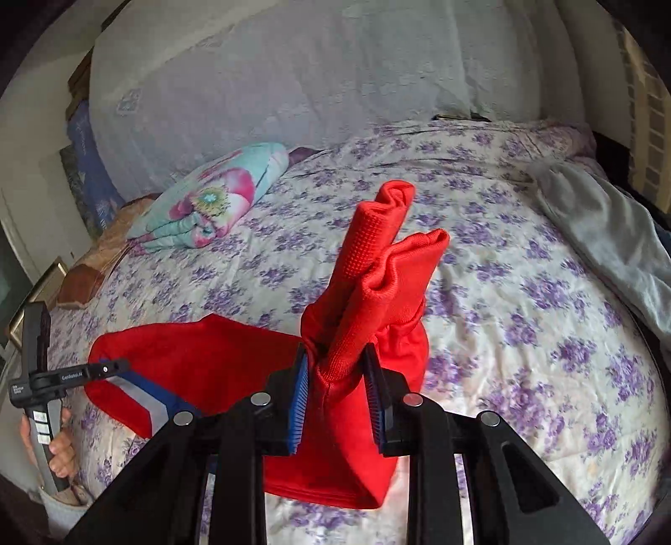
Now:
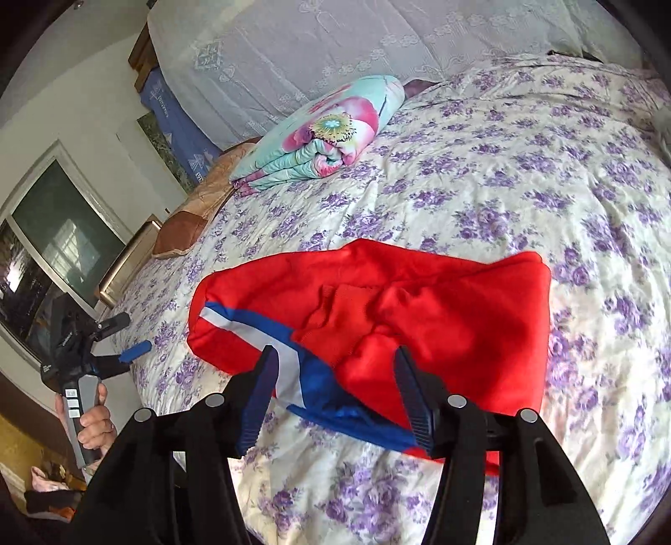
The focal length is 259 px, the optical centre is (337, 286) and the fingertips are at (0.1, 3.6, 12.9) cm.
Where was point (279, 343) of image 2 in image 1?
[152, 398]
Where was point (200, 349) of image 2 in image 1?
[97, 400]
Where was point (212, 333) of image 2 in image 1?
[104, 387]
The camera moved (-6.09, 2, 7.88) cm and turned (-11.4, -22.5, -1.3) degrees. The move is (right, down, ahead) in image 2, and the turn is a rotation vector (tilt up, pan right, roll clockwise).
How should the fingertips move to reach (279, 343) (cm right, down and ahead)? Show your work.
In image 1: (152, 398)
Lens distortion: too large to triangulate
Depth by eye ≈ 25.7 cm
Right of the camera ≈ -5.9 cm
Down from the camera ≈ 5.8 cm
From the fingertips = (right, down, depth) - fingertips = (-5.9, 5.8, 25.7) - (0.1, 3.6, 12.9) = (-6.0, 2.2, 12.8) cm
Between the fingers? no
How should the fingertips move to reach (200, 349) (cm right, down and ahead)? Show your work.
In image 1: (97, 400)
Lens distortion: too large to triangulate
Depth by eye ≈ 28.5 cm
Right of the camera ≈ -17.1 cm
Down from the camera ≈ 8.0 cm
From the fingertips = (right, down, depth) - fingertips = (-17.1, 8.0, 28.5) - (0.1, 3.6, 12.9) = (-17.2, 4.4, 15.6) cm
Between the fingers? no
